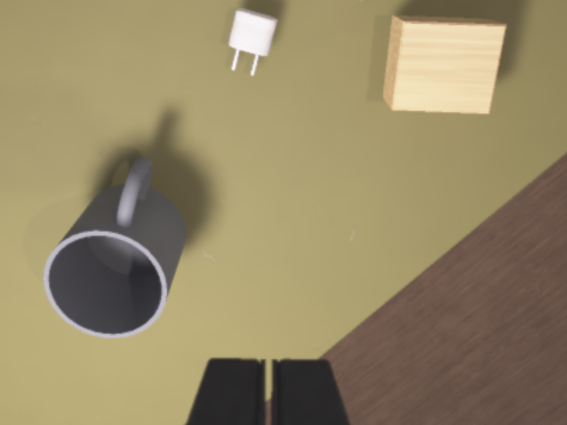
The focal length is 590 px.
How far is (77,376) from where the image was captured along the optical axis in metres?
0.495

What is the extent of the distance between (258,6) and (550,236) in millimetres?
1294

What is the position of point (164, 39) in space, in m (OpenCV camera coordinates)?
(-0.078, -0.114, 0.386)

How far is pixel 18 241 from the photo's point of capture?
17.48 inches

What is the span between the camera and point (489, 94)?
1.191 feet

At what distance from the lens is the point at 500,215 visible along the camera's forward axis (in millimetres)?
1447

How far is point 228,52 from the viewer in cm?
38.9

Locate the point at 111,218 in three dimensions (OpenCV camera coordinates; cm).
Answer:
(-10.9, 0.4, 36.9)

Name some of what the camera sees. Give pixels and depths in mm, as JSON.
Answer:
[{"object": "charger", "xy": [251, 34], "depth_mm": 364}, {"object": "mug", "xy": [112, 268], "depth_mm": 449}]

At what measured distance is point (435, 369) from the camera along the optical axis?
5.346 feet

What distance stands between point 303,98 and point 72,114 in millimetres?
161

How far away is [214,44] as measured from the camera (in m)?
0.387

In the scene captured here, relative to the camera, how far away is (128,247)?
442 millimetres
